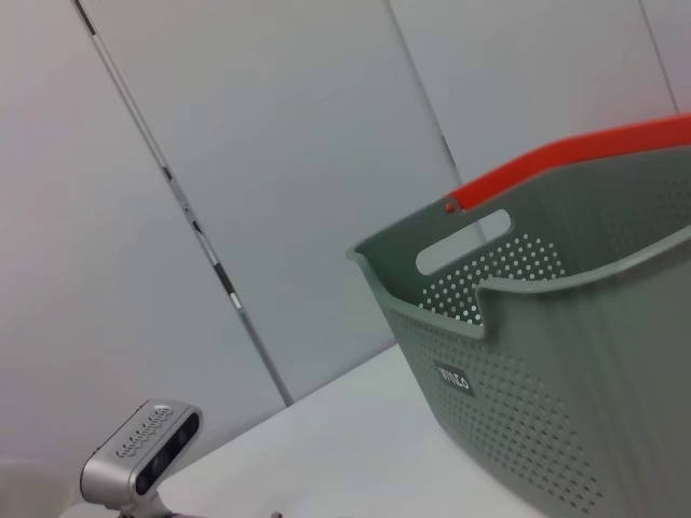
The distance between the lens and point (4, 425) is 804 millimeters.
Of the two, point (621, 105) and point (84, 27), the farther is point (84, 27).
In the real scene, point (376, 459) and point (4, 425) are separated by 473 millimeters, point to point.
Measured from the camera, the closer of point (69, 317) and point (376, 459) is point (376, 459).
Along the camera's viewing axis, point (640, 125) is 557 millimeters out.
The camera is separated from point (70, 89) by 780 millimeters.
